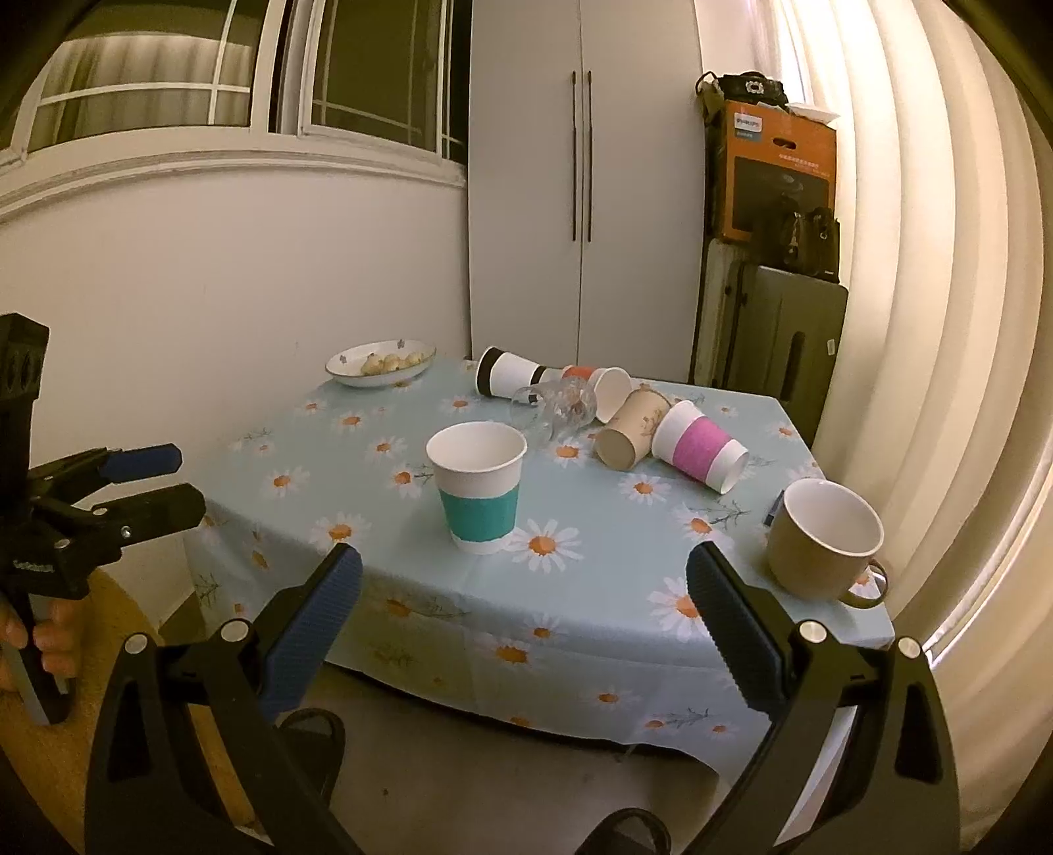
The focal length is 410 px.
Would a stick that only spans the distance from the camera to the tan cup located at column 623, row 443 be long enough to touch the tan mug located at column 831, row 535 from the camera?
yes
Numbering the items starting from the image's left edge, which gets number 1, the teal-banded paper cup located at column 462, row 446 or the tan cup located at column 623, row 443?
the teal-banded paper cup
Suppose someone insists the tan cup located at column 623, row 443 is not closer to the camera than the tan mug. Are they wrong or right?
right
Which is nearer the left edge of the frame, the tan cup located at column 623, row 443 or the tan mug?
the tan cup
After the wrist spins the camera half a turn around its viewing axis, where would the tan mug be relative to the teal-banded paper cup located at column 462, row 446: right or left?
left
